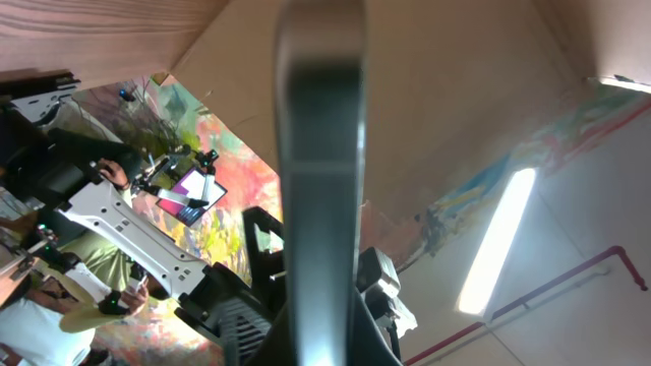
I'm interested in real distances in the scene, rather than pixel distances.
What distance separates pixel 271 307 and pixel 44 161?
34.8cm

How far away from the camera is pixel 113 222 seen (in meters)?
0.426

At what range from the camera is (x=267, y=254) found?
0.304 meters

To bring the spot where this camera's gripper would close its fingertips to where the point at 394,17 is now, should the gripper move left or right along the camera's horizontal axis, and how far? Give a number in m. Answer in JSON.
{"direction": "right", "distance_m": 0.164}

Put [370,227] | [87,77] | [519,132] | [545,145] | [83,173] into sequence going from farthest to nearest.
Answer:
[370,227] → [545,145] → [519,132] → [87,77] → [83,173]

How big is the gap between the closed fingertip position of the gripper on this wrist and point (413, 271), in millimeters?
2922

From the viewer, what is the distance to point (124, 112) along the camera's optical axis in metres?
2.184

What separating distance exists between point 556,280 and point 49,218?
103.16 inches

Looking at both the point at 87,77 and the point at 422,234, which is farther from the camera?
the point at 422,234

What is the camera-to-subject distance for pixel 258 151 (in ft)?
3.220

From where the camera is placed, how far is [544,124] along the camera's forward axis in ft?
2.866

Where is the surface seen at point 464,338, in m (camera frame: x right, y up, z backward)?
(0.946, -1.054, -2.240)

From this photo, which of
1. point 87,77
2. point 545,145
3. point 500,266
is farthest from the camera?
point 545,145

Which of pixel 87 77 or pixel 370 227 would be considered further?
pixel 370 227

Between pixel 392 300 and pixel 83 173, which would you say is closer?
pixel 392 300

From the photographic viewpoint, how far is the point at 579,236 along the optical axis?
2048 mm

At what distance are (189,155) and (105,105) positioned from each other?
1.995 ft

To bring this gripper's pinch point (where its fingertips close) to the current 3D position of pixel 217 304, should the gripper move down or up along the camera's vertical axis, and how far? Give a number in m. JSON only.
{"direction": "down", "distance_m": 0.136}

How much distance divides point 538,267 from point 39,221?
105.40 inches

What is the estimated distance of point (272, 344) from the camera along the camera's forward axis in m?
0.061

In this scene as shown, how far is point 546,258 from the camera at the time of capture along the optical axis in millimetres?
2089

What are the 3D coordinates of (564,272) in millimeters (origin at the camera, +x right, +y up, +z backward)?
(1431, -534, -1962)

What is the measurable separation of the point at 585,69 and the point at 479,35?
0.273 metres

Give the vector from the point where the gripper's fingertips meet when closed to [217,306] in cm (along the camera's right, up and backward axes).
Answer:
(-15.2, -13.9, -36.7)

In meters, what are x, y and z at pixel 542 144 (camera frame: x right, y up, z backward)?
(1.586, 0.288, -2.394)

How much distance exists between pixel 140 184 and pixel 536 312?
2.618 m

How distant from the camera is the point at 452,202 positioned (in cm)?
287.8
